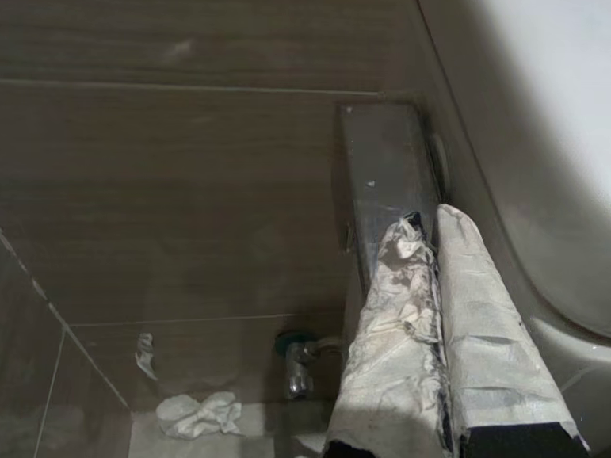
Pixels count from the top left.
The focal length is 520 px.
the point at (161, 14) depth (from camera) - 39.1 cm
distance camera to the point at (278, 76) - 41.8 cm
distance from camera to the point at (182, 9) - 38.7 cm
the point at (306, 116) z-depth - 44.1 cm
